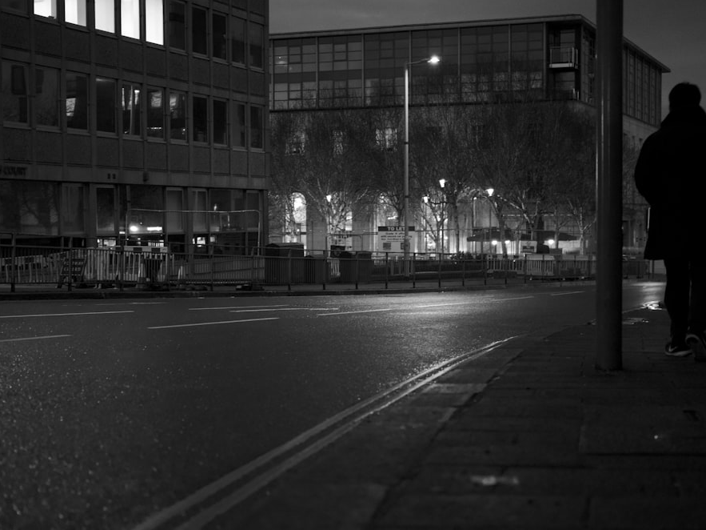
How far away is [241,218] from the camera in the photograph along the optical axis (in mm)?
40780

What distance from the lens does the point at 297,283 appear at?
102 ft

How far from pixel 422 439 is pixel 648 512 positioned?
1.49 metres

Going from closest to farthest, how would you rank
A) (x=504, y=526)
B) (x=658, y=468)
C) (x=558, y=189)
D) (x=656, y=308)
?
(x=504, y=526)
(x=658, y=468)
(x=656, y=308)
(x=558, y=189)

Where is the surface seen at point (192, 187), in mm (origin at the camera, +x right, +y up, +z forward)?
(-6233, 2992, 38986)

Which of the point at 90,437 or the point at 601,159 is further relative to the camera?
the point at 601,159

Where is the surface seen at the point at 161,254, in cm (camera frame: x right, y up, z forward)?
(-495, 26, 2604)

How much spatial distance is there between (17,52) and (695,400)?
99.6ft

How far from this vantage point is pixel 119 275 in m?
25.2

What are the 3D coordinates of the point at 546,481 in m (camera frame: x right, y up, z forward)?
(0.75, -0.84, 3.90)

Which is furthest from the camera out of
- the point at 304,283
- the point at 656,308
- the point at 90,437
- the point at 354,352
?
the point at 304,283

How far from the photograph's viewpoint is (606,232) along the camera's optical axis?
265 inches

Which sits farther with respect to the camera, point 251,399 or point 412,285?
point 412,285

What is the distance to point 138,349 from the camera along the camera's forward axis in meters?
9.34

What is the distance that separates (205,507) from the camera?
3.87 meters

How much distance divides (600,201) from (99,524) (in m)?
4.25

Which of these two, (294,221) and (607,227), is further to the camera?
(294,221)

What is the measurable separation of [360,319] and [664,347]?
5.54 metres

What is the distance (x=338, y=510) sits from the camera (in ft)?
11.7

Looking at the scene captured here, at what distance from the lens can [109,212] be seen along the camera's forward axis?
117ft

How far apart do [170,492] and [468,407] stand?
2.05 meters

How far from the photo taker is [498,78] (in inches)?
2937

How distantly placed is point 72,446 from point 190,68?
115 feet
